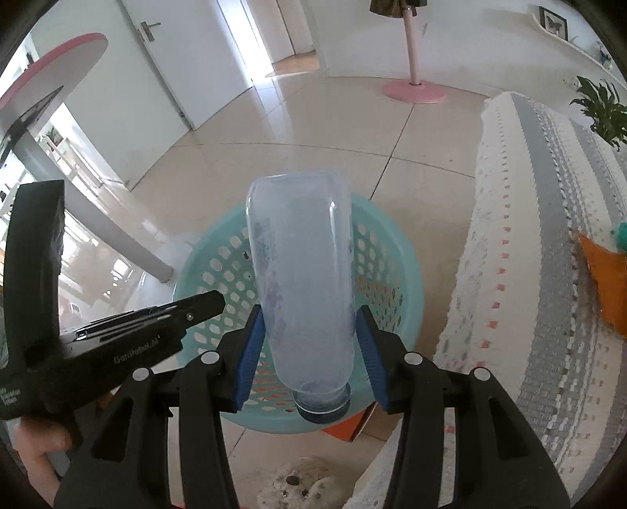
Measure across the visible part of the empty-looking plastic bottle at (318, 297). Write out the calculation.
Real span ≈ 4.2 cm
Opposite edges: (260, 299), (352, 296)
Span in pixels = √((352 − 260)² + (299 − 296)²) = 92 px
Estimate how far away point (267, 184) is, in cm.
9.7
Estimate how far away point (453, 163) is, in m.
0.706
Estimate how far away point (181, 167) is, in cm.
118.6
